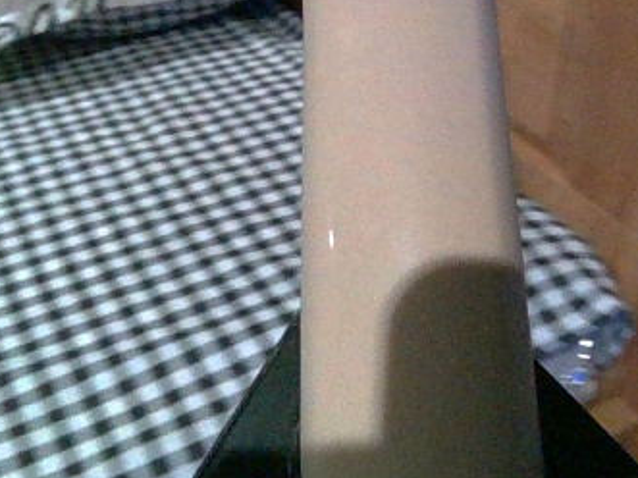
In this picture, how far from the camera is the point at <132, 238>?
568mm
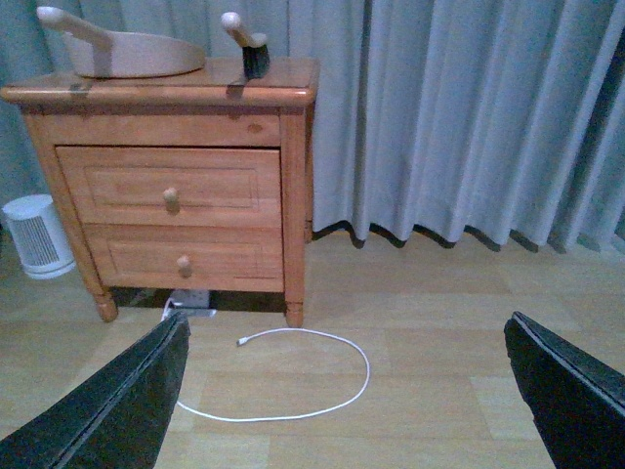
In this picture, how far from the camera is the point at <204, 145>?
651mm
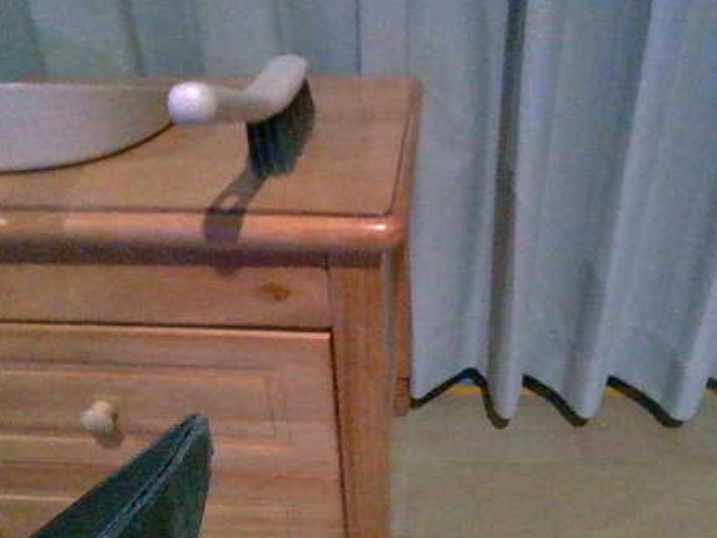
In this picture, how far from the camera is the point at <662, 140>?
771mm
